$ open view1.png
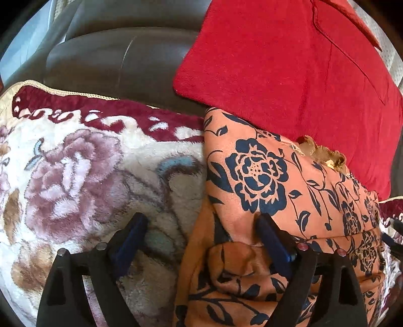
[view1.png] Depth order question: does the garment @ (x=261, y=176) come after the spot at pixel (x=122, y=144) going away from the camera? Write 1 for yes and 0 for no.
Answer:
0
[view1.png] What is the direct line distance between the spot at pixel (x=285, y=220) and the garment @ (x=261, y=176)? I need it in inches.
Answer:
1.8 inches.
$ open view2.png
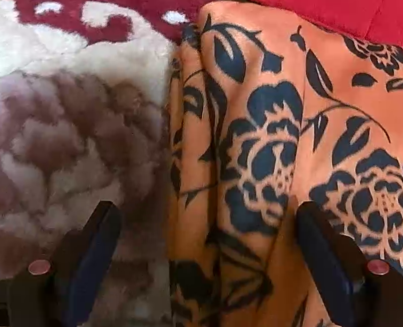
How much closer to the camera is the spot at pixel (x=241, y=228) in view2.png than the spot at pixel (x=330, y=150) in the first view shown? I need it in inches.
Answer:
6.0 inches.
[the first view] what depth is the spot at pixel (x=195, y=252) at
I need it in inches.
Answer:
3.3 inches.
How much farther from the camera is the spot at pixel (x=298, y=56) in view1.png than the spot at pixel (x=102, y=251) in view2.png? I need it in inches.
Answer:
4.0 inches.
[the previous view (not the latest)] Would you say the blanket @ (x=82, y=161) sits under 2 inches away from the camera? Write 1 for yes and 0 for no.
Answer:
0
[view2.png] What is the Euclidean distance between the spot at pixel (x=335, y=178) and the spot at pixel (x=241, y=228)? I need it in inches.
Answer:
1.7 inches.
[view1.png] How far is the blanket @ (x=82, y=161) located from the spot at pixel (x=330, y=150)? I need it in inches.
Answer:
17.3 inches.
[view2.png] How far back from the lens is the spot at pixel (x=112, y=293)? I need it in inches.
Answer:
4.6 inches.
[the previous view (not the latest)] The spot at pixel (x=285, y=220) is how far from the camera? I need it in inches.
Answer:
4.5 inches.
